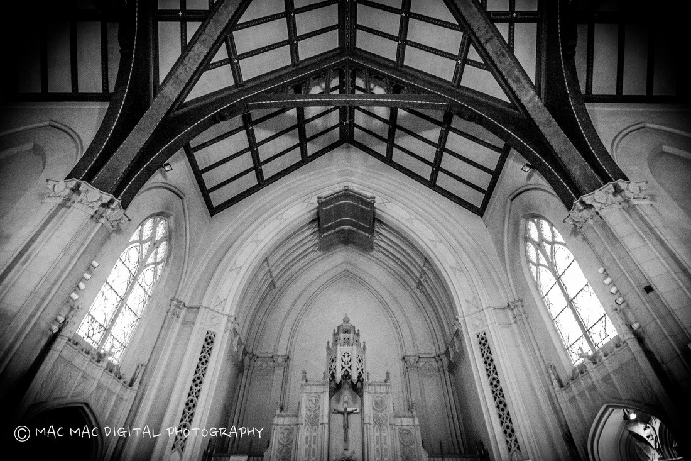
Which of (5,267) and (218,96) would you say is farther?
(218,96)

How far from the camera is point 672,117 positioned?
8.99m

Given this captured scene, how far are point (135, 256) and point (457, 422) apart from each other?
1270cm

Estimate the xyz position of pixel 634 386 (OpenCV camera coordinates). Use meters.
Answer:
(6.09, 3.28, 7.37)

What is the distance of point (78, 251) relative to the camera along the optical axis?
7152 mm

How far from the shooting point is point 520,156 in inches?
446

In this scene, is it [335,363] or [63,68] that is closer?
[63,68]

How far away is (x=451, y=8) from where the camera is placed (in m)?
9.36

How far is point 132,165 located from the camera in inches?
336

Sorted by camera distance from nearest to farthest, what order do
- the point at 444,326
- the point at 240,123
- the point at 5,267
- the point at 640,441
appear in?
1. the point at 5,267
2. the point at 640,441
3. the point at 240,123
4. the point at 444,326

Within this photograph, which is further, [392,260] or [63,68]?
[392,260]

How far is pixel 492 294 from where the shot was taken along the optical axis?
1210 centimetres

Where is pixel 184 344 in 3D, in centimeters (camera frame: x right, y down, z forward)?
(-507, 359, 1100)

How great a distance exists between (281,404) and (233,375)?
7.28 ft

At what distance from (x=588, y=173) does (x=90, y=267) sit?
11822mm

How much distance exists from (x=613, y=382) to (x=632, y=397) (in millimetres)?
535

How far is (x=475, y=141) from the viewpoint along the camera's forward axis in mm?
12125

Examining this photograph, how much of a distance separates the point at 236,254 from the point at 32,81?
24.8 ft

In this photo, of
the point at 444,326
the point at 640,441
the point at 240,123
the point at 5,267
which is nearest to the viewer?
the point at 5,267

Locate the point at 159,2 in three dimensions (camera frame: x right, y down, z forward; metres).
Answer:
(-4.83, -5.90, 9.08)

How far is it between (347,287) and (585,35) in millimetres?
13404

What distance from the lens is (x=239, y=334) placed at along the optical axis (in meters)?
13.4

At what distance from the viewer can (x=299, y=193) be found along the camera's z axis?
1497 centimetres
